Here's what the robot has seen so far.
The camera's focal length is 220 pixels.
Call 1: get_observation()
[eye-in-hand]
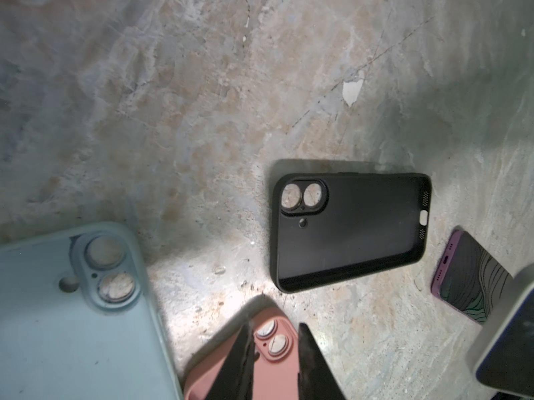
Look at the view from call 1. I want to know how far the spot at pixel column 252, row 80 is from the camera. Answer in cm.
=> 13.1 cm.
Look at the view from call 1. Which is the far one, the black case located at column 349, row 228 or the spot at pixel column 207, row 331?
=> The black case located at column 349, row 228.
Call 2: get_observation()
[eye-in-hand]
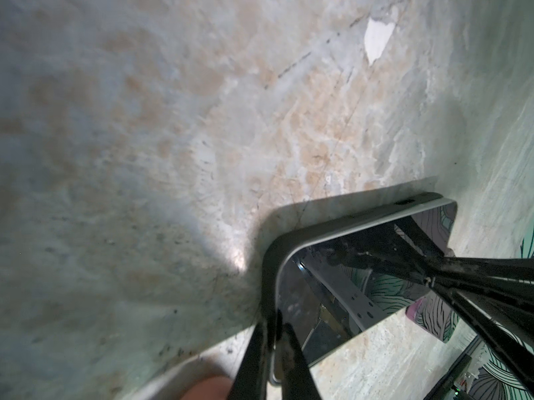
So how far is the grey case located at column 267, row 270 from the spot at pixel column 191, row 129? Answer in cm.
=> 5.6 cm.
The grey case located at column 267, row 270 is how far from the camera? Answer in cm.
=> 9.0 cm.
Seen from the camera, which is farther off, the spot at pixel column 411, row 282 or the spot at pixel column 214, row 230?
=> The spot at pixel column 411, row 282.
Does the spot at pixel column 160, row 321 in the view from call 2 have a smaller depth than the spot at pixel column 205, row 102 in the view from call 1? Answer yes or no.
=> Yes.
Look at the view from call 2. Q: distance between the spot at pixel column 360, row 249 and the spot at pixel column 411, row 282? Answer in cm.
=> 6.8 cm.
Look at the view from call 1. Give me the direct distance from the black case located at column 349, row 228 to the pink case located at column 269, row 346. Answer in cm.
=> 9.8 cm.
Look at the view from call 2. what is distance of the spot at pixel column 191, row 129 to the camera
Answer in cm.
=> 6.7 cm.
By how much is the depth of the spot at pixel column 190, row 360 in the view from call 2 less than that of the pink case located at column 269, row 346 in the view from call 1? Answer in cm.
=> 6.8 cm.
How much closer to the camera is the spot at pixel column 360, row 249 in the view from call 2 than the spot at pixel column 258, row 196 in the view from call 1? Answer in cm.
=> 3.3 cm.
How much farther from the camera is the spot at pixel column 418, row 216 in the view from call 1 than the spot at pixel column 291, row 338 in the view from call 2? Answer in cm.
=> 11.9 cm.
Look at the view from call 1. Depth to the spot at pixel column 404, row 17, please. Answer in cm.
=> 17.0 cm.
